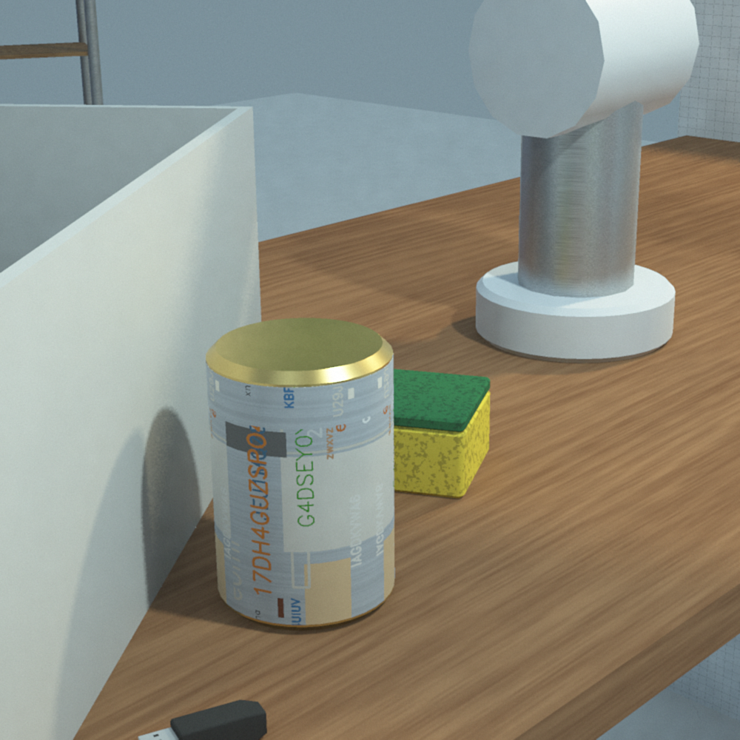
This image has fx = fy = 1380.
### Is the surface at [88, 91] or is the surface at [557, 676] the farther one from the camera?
The surface at [88, 91] is deeper.

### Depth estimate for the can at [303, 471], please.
521 mm from the camera.

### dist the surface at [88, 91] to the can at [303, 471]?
I get 2241 mm.

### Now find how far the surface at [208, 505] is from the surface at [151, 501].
Approximately 96 mm.

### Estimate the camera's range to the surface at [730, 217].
Looks like 1199 mm.

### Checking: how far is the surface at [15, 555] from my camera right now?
Depth: 423 mm.

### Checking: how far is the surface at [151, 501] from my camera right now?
Approximately 565 mm.

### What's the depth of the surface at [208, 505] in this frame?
It's about 660 mm away.

